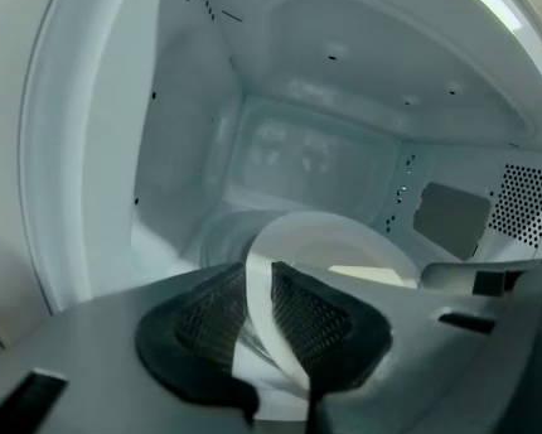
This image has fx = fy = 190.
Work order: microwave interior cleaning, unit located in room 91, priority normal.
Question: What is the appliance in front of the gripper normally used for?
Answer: It is a microwave, which is normally used to heat or cook food.

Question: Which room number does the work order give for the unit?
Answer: Room 91

Question: Quick one: depth of the white plate at 332,244?
Answer: 0.164 m

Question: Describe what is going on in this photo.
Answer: A gripper with black textured fingertips is holding the rim of a white plate at the open front of a microwave. There is a pale piece of something on the plate, and the inside of the microwave is white with small holes in its walls.

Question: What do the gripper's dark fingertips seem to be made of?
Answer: They seem to be made of a black, textured rubber or soft plastic.

Question: Tell me how far it is between the white plate at 332,244 and point 420,114.
Answer: 0.194 m

Question: what depth is point 189,157 at
Answer: 0.171 m

Question: How far does the camera sit from point 333,194?
Answer: 0.322 m

